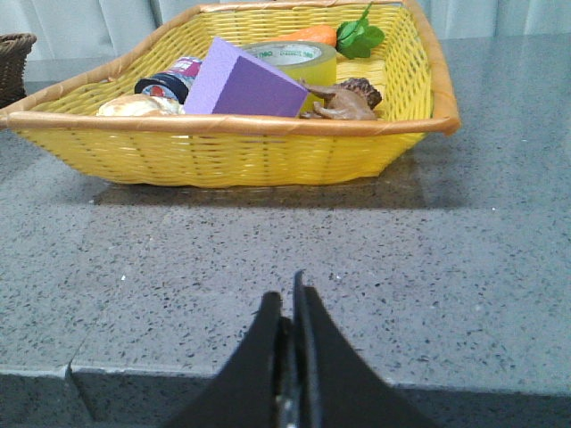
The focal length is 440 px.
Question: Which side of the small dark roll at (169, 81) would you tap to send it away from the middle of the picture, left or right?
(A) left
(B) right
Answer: (B) right

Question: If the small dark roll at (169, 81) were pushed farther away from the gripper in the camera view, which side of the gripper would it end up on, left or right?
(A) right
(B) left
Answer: (B) left

